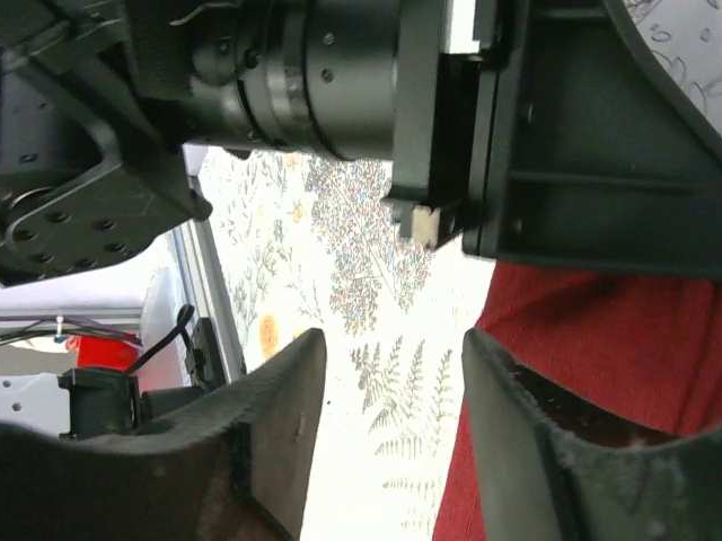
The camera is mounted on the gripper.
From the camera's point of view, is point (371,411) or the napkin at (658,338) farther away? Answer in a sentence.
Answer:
Point (371,411) sits farther back.
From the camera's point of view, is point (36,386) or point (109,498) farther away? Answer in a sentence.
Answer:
Point (36,386) sits farther back.
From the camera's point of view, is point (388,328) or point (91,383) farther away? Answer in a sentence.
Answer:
Point (91,383) sits farther back.
